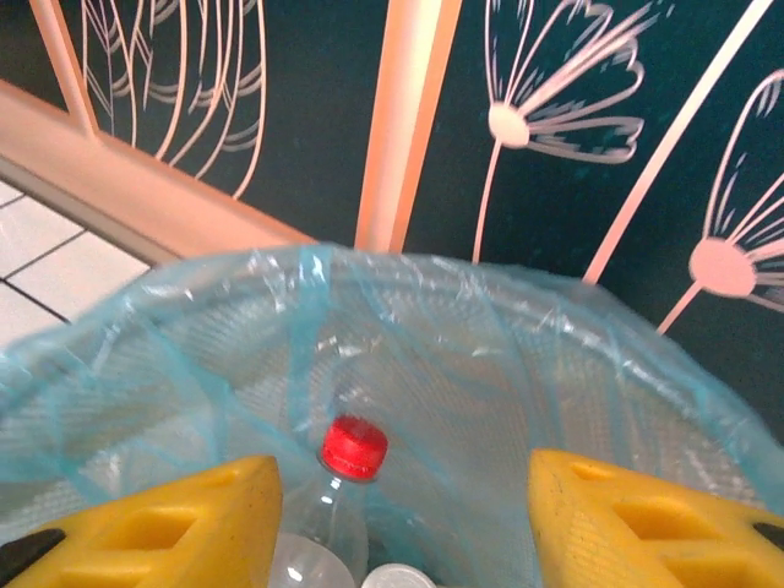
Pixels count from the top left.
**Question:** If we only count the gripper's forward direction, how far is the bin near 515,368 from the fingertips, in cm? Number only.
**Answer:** 8.7

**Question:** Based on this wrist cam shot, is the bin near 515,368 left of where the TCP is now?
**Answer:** no

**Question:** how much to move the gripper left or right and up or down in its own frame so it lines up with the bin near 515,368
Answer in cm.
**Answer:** 4.5 right, then 3.5 down

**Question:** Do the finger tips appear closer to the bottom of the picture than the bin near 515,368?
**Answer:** yes

